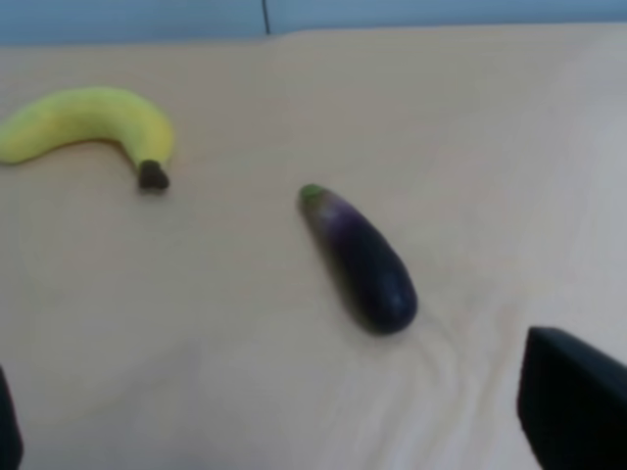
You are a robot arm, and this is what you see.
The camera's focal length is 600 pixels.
Hey, which is nearer the camera, the eggplant located at [361, 258] or the banana located at [89, 121]? Answer in a sentence. -> The eggplant sits closer.
Hey, which is nearer the camera, pixel [294, 55] or pixel [480, 165]? Answer in a sentence. -> Pixel [480, 165] sits closer.
Hey, which is nearer the camera, pixel [450, 165] or pixel [263, 87]? Answer in a sentence. -> Pixel [450, 165] sits closer.
Hey, which is nearer the camera, pixel [142, 196] or pixel [521, 275]? Answer in a sentence. -> Pixel [521, 275] sits closer.
What is the depth value of pixel [11, 190] (centimeters)? Tell me briefly. -> Somewhere near 57.1 cm.
Calculate the distance from the eggplant located at [361, 258] to the banana located at [89, 121]. Measure in centimeters. Answer in a sentence. -> I'd say 31.3 cm.
